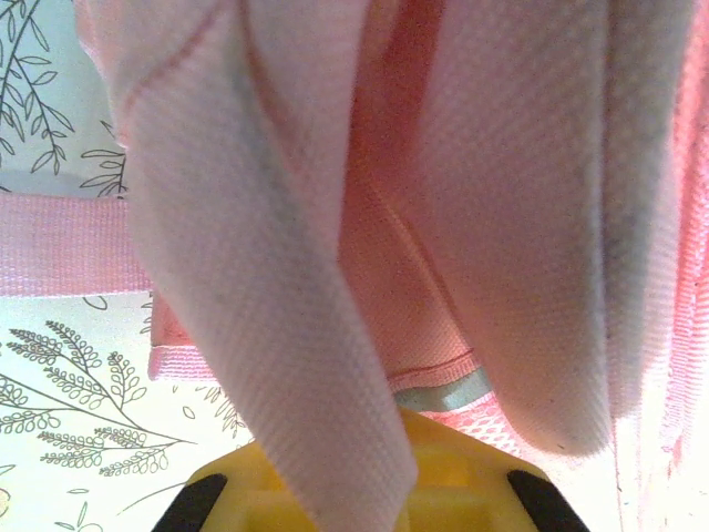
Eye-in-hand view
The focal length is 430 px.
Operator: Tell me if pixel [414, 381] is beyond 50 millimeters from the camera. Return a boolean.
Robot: True
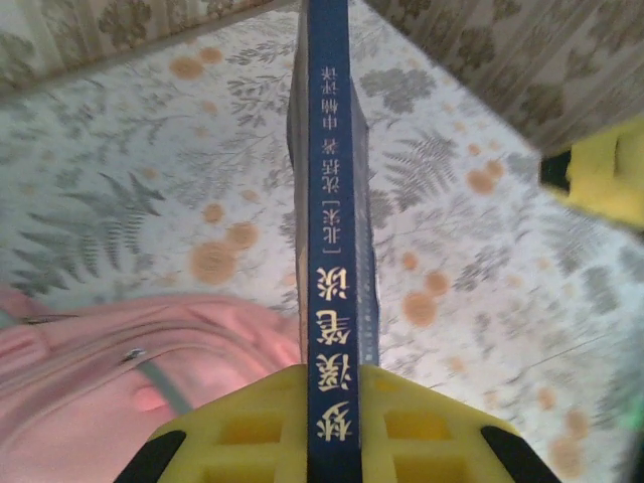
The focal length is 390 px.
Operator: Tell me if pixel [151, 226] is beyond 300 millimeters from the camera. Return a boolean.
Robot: True
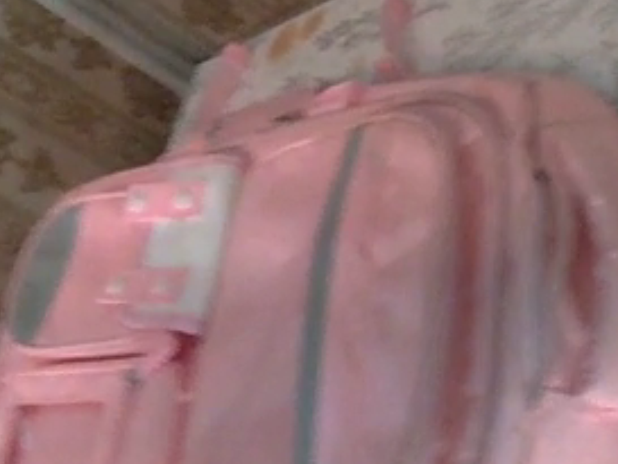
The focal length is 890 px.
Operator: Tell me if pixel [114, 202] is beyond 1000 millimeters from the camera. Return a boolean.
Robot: False
